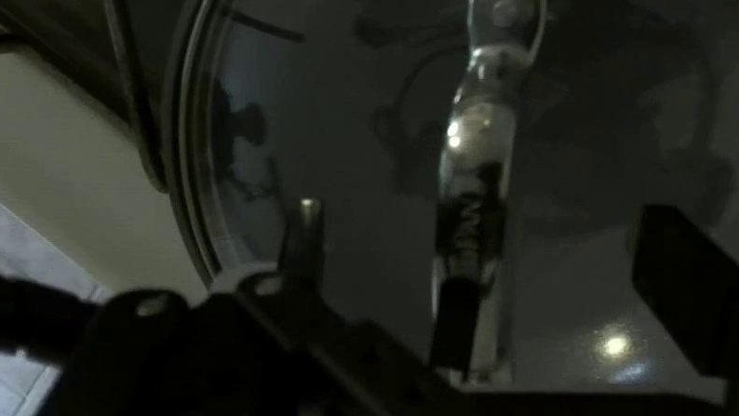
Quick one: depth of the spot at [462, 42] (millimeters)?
Roughly 199 millimeters
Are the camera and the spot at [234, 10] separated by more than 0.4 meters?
No
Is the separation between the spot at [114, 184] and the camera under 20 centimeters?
No
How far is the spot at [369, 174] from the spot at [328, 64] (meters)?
Roughly 0.037 meters
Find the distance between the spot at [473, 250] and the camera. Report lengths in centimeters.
Roughly 14.6 centimeters
